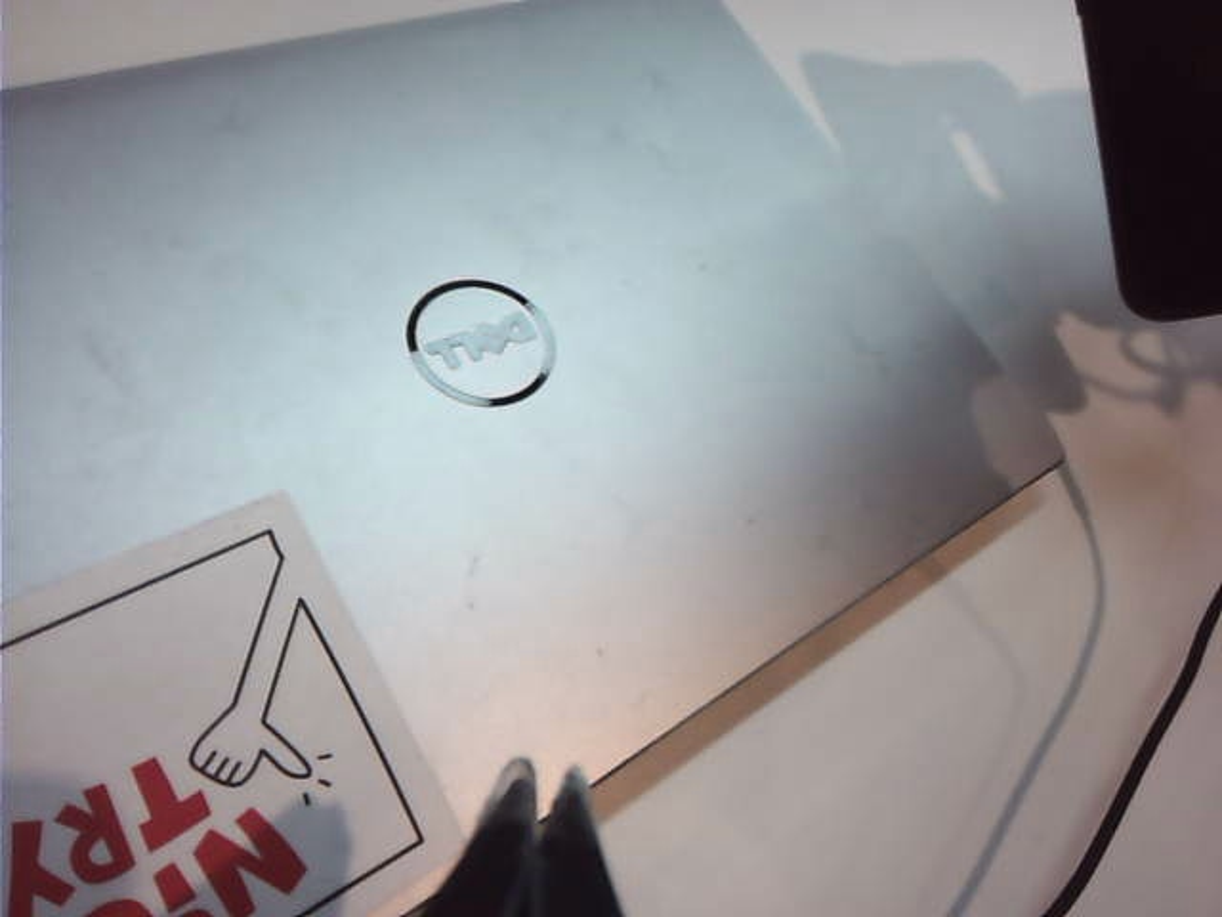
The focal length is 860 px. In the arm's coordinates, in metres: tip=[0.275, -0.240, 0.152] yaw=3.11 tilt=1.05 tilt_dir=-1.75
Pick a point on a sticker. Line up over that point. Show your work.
Sticker: pixel (172, 736)
Spot straight below the gripper: (448, 880)
Error right in the picture ≈ -0.059 m
Error up in the picture ≈ 0.023 m
Picture right, in the arm's axes = (cos(yaw), sin(yaw)) = (cos(3.11), sin(3.11)) = (-1.000, 0.032)
Picture up, in the arm's axes = (-sin(yaw), cos(yaw)) = (-0.032, -1.000)
Move = error right · picture right + error up · picture up = -0.059 · (-1.000, 0.032) + 0.023 · (-0.032, -1.000) = (0.058, -0.025) m
Goal = tip + move = (0.275, -0.240) + (0.058, -0.025) = (0.333, -0.265) m
Length of the move = √(0.058² + (-0.025)²) = 0.063 m
Lined up before moving (within 0.02 m)? 0.063 ≥ 0.02, so no
